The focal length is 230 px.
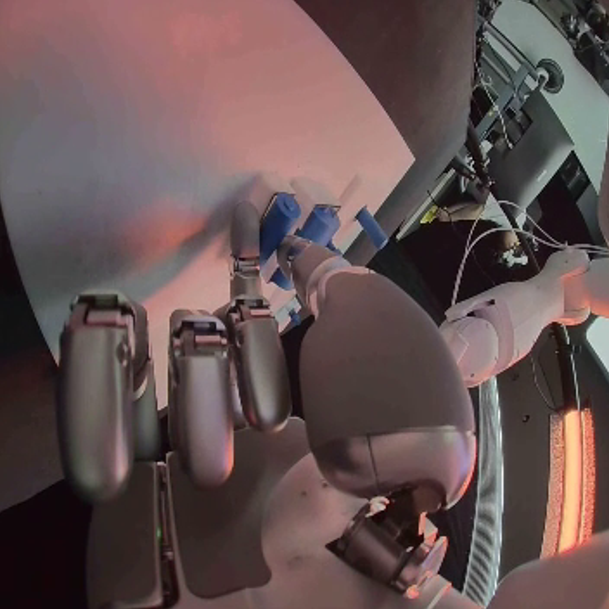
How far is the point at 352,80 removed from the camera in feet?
0.33

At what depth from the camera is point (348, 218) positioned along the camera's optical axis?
240 millimetres

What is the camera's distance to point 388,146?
19.2 centimetres

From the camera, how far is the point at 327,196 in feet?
0.52

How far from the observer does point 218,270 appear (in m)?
0.15

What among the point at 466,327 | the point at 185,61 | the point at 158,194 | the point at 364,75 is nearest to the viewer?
the point at 185,61

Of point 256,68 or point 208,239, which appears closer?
point 256,68

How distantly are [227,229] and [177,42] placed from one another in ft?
0.28

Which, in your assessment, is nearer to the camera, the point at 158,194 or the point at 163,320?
the point at 158,194

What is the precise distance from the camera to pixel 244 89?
0.07 metres

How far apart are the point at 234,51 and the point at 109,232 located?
2.81 inches

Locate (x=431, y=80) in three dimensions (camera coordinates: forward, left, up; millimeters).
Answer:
(157, -121, 161)

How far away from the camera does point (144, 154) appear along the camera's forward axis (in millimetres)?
60

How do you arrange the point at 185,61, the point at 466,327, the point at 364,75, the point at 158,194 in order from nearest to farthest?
the point at 185,61
the point at 158,194
the point at 364,75
the point at 466,327

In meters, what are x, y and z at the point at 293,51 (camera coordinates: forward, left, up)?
(0.069, 0.003, 0.079)

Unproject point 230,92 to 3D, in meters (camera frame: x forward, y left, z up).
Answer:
(0.067, 0.026, 0.061)

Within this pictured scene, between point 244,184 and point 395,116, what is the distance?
0.14 meters

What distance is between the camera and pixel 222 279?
161mm

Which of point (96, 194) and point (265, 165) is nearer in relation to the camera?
point (96, 194)

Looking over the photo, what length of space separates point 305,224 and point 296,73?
0.240 feet

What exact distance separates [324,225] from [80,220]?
4.98 inches

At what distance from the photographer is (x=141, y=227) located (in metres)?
0.08
